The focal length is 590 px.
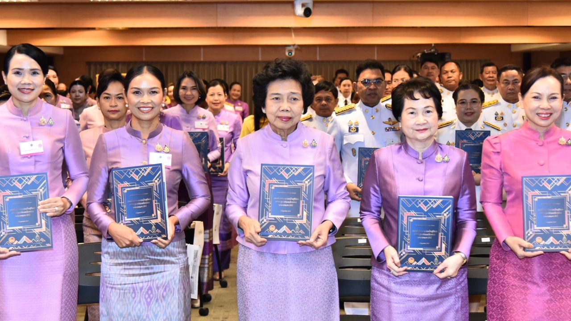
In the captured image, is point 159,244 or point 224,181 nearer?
point 159,244

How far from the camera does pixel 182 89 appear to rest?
5.82m

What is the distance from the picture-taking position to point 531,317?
2.60 meters

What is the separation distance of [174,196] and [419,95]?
1259mm

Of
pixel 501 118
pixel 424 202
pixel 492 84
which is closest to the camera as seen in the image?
pixel 424 202

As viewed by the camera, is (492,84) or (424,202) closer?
(424,202)

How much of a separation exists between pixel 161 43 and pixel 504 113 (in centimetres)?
833

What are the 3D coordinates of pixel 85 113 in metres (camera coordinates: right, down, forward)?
(-1.77, -0.42, 5.28)

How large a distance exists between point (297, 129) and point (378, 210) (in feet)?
1.73

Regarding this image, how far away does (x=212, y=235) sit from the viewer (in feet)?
16.9

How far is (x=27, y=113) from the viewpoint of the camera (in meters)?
2.92

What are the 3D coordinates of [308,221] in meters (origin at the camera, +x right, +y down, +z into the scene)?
(0.10, 0.26, 2.56)

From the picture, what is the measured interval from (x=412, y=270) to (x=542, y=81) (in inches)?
40.5

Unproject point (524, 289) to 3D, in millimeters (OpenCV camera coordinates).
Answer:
(1055, 569, 2619)

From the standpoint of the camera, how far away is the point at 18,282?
9.27 feet

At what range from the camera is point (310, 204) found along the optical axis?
258 cm

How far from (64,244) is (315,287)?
126cm

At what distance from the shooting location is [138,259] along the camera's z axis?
2826mm

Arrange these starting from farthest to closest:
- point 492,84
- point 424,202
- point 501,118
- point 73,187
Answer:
point 492,84 > point 501,118 > point 73,187 > point 424,202

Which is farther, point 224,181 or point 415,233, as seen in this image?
point 224,181

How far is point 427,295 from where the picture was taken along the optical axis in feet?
8.57

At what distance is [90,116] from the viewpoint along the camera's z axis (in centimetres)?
524

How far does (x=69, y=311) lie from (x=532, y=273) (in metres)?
2.20
